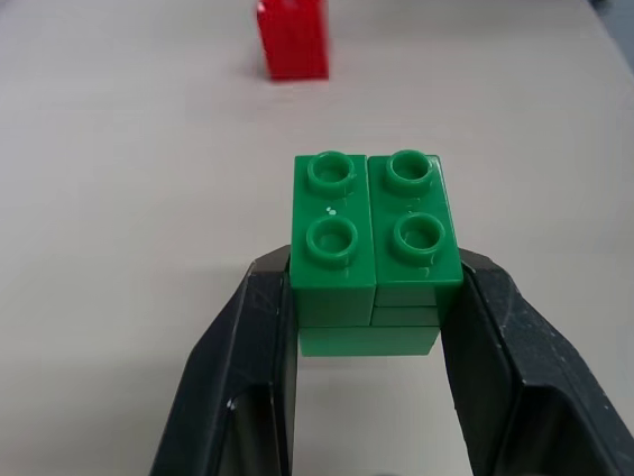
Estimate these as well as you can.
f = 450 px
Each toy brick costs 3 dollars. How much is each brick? Each brick costs 3 dollars.
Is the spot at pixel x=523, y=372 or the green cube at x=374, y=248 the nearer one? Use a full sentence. Checking the spot at pixel x=523, y=372 against the green cube at x=374, y=248, the one with less depth is the spot at pixel x=523, y=372.
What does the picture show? A black gripper holds green toy bricks above a pale surface, with a red block in the background.
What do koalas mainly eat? Koalas mainly eat eucalyptus leaves.
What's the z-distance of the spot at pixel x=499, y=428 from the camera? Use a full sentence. The spot at pixel x=499, y=428 has a depth from the camera of 65 millimeters.
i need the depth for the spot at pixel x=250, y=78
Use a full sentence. The range from the camera to the spot at pixel x=250, y=78 is 231 millimeters.
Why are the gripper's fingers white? They aren't white; they're black.
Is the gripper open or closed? Closed around green bricks.
